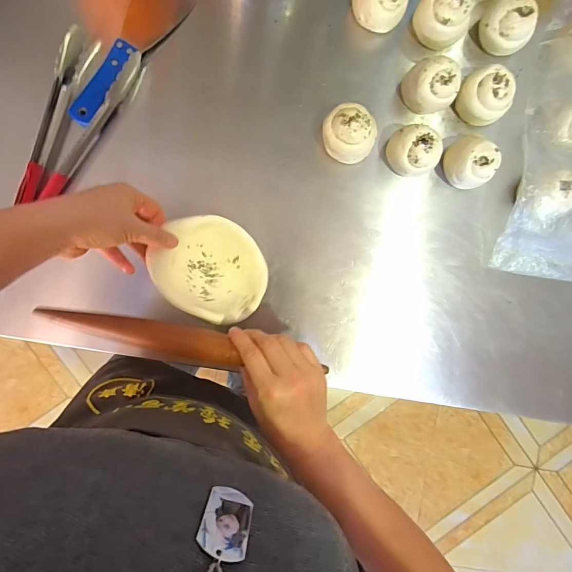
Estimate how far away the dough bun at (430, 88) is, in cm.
47.2
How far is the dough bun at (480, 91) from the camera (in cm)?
47.6
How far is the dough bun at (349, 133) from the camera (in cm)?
46.7
